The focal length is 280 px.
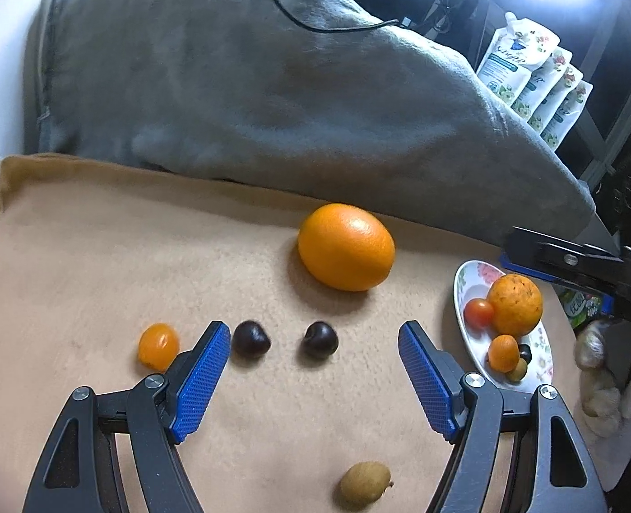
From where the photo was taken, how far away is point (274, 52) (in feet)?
0.513

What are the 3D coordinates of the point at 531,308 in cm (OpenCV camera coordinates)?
(22.6, 5.5, 22.3)

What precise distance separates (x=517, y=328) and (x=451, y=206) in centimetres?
15.6

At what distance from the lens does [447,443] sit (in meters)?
0.162

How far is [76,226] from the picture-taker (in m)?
0.161

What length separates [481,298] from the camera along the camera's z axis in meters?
0.250

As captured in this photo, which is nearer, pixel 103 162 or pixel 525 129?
pixel 103 162

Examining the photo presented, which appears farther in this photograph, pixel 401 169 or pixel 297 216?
pixel 297 216

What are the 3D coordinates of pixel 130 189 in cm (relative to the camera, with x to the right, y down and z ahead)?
(-16.3, -5.8, 20.1)

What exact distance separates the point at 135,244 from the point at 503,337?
0.333m

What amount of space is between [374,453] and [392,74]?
277mm

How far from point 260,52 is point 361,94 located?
8.4cm

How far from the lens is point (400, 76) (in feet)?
0.599

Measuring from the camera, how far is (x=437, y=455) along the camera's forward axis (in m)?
0.153

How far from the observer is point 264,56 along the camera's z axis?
0.158m

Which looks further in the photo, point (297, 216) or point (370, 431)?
point (297, 216)

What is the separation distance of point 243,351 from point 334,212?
115mm

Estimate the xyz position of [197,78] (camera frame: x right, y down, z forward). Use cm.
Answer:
(-8.9, -13.3, 16.4)

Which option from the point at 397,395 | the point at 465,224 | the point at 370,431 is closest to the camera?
the point at 370,431

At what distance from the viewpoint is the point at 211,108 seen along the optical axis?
180 millimetres

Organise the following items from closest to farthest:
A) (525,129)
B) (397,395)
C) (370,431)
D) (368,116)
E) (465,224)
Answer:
(370,431), (397,395), (368,116), (525,129), (465,224)

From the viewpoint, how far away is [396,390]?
7.20 inches

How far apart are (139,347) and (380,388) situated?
0.531 ft
